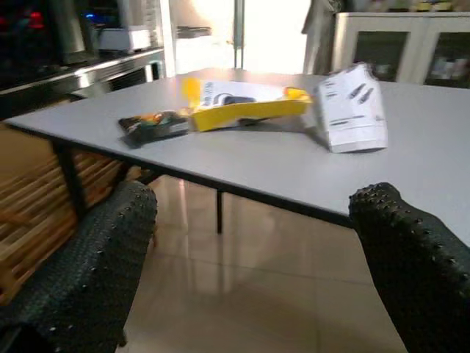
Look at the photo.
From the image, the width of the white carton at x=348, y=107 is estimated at 8.9 cm.
